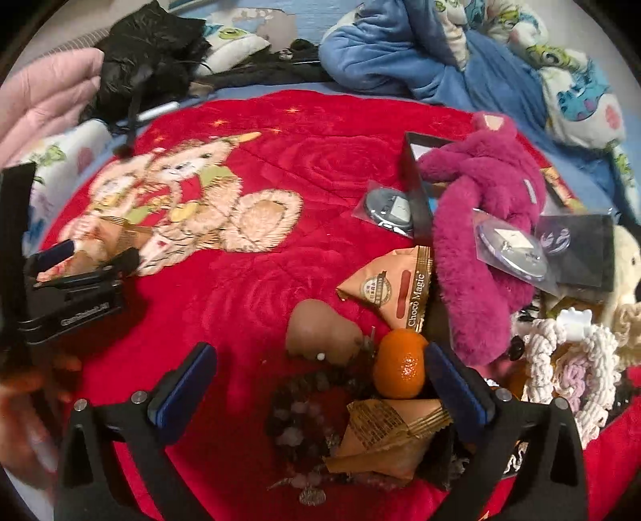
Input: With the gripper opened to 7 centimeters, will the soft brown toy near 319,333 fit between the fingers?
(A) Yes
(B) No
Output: (A)
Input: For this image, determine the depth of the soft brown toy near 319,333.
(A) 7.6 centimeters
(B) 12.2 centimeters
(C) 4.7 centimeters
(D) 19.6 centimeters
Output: (B)
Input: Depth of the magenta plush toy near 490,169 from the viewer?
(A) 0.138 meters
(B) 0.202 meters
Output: (A)
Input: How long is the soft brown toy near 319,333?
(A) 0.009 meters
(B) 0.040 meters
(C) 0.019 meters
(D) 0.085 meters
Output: (B)
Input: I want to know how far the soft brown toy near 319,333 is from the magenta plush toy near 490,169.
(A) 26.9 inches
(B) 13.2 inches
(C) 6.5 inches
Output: (C)
